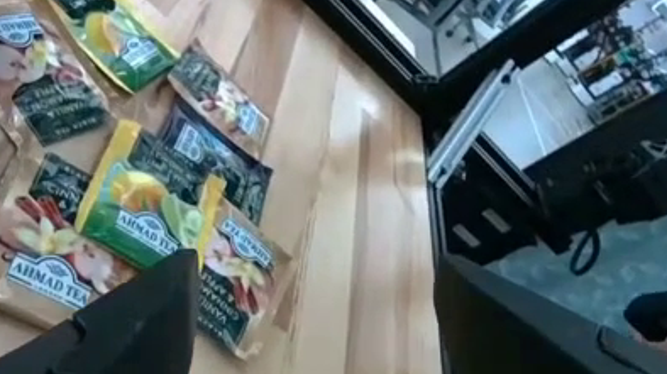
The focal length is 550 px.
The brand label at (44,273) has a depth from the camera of eight inches.
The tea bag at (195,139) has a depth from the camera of twelve inches.
